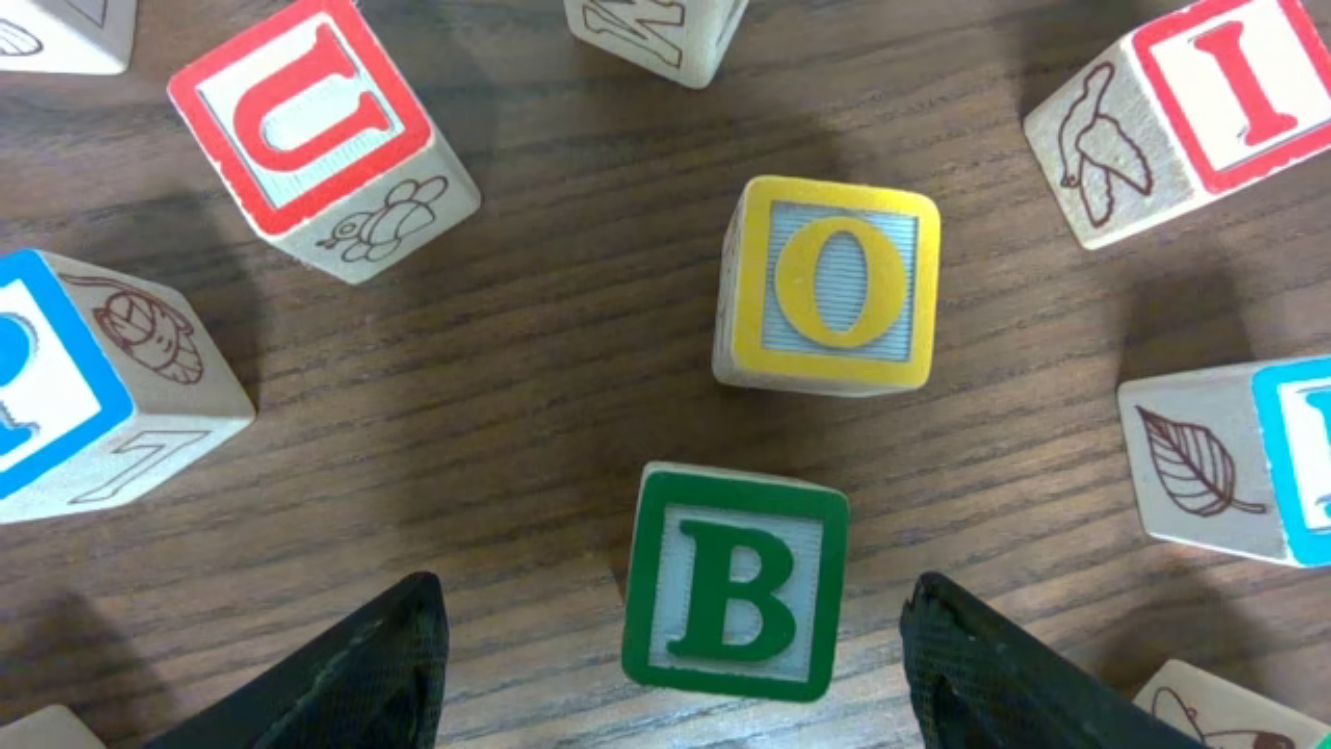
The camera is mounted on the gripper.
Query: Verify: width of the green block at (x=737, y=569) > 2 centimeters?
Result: Yes
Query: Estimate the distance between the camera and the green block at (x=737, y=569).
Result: 9.6 centimeters
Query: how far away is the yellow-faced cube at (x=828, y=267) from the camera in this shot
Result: 10.1 centimeters
